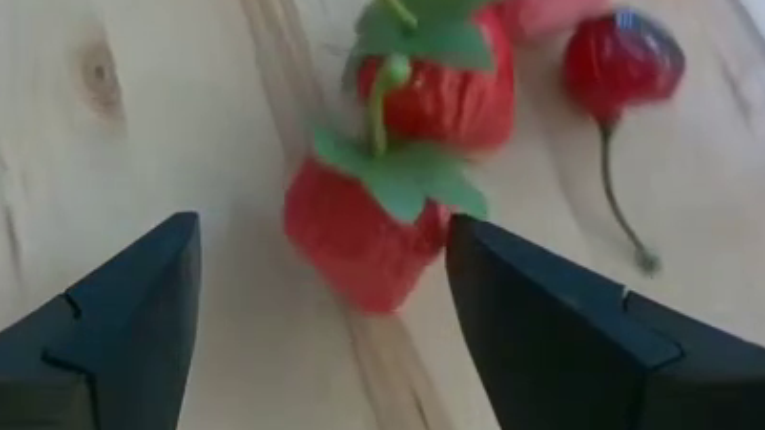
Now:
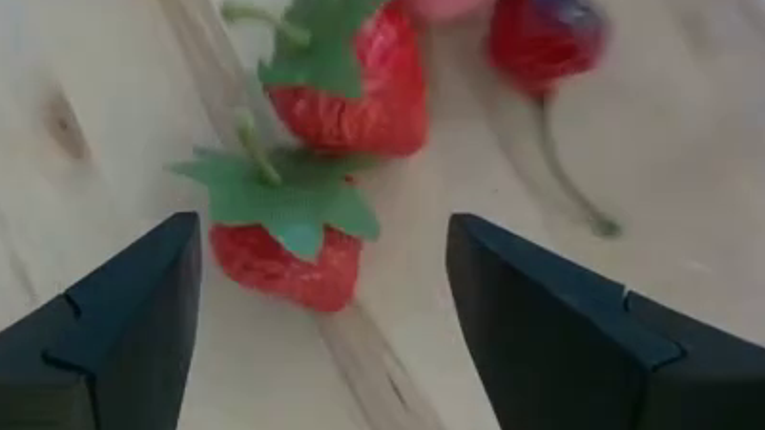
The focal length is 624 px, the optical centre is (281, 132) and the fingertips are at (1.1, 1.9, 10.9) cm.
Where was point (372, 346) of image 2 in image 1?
[403, 360]
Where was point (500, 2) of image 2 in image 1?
[580, 30]
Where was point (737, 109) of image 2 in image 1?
out of view
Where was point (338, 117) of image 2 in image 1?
[460, 92]
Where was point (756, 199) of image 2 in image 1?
out of view
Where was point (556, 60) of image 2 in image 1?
[632, 86]
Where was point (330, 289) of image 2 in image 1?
[380, 291]
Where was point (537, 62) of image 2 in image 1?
[613, 87]
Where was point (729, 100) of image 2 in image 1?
out of view
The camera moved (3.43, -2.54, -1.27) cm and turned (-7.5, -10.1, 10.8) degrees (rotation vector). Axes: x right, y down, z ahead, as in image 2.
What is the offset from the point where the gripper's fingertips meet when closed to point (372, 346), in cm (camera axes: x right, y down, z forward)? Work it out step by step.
Same point in image 1: (403, 360)
Lens distortion: small
With the camera's turn undone = (403, 360) rotated by (7.5, 10.1, -10.8) degrees = (550, 244)
Disparity in x = 550 − 372 = 178 px
Pixels from centre = 550 − 281 = 269 px
Depth = (focal length × move right − pixels from centre × move ahead) / disparity = (624 × 3.43 − 269 × (-1.27)) / 178 = (2140.32 − (-341.63)) / 178 = 2481.95 / 178 = 13.9 cm
Right of the camera = (x − centre x) × depth / focal length = (372 − 281) × 13.9 / 624 = 2.0 cm
Down from the camera = (y − centre y) × depth / focal length = (346 − 132) × 13.9 / 624 = 4.8 cm
From the fingertips = (right, down, depth) − fingertips = (2.0, 4.8, 13.9) − (1.1, 1.9, 10.9) = (0.9, 2.9, 3.0) cm
Would the fingertips close on that exact spot? no
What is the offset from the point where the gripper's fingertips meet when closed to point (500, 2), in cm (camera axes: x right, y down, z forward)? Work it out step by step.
Same point in image 1: (580, 30)
Lens distortion: small
With the camera's turn undone = (580, 30) rotated by (7.5, 10.1, -10.8) degrees = (707, -147)
Disparity in x = 707 − 500 = 207 px
Pixels from centre = 707 − 281 = 426 px
Depth = (focal length × move right − pixels from centre × move ahead) / disparity = (624 × 3.43 − 426 × (-1.27)) / 207 = (2140.32 − (-541.02)) / 207 = 2681.34 / 207 = 13.0 cm
Right of the camera = (x − centre x) × depth / focal length = (500 − 281) × 13.0 / 624 = 4.6 cm
Down from the camera = (y − centre y) × depth / focal length = (2 − 132) × 13.0 / 624 = -2.7 cm
From the fingertips = (right, down, depth) − fingertips = (4.6, -2.7, 13.0) − (1.1, 1.9, 10.9) = (3.5, -4.6, 2.1) cm
Would the fingertips close on that exact spot? no
